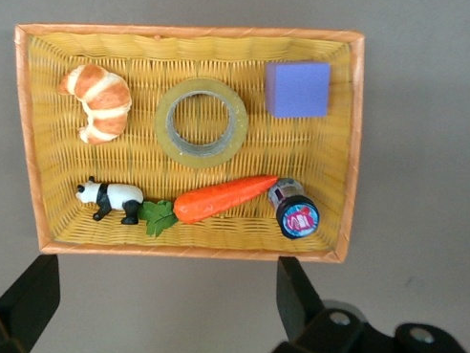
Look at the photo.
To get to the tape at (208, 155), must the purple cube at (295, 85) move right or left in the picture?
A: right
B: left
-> B
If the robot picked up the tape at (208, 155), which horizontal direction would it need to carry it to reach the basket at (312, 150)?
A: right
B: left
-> A
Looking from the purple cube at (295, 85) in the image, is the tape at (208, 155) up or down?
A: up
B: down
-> B
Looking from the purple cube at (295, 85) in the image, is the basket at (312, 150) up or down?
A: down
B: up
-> A
